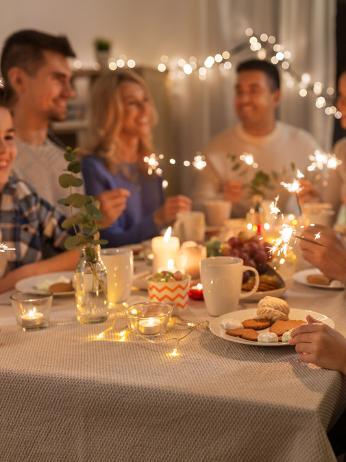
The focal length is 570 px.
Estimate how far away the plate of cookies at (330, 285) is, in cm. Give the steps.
Endpoints: (293, 276), (343, 285)
Actual size ≈ 15.1 cm
Size in pixels = √((343 - 293)² + (285 - 276)²) = 51 px
Depth = focal length × actual size / size in pixels = 570 × 15.1 / 51 = 168.8 cm
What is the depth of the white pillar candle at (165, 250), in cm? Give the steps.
Endpoints: (169, 226), (171, 270)
Actual size ≈ 12.9 cm
Size in pixels = √((171 - 169)² + (270 - 226)²) = 44 px
Depth = focal length × actual size / size in pixels = 570 × 12.9 / 44 = 167.1 cm
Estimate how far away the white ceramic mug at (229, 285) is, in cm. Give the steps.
Endpoints: (219, 256), (219, 316)
Actual size ≈ 14.3 cm
Size in pixels = 316 - 256 = 60 px
Depth = focal length × actual size / size in pixels = 570 × 14.3 / 60 = 135.8 cm
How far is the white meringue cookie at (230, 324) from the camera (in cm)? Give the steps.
Endpoints: (221, 324), (241, 322)
Actual size ≈ 4.5 cm
Size in pixels = √((241 - 221)² + (324 - 322)²) = 20 px
Depth = focal length × actual size / size in pixels = 570 × 4.5 / 20 = 128.2 cm
